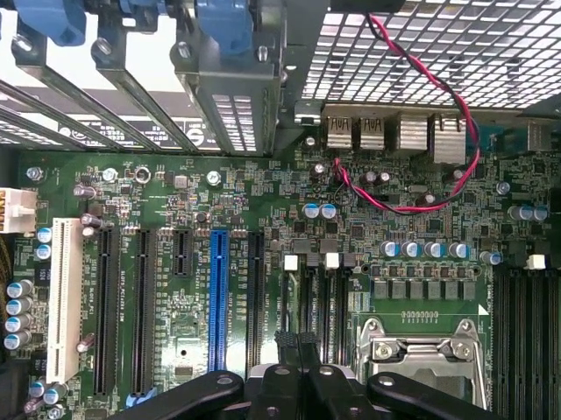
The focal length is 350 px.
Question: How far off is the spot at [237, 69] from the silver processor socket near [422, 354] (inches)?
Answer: about 7.2 in

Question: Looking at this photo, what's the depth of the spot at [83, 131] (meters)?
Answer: about 0.157 m

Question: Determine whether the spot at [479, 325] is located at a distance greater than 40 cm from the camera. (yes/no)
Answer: no

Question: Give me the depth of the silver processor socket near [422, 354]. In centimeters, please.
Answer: about 19.4 cm

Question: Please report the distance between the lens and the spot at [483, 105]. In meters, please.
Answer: about 0.167 m

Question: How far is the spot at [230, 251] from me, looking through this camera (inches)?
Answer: about 7.8 in

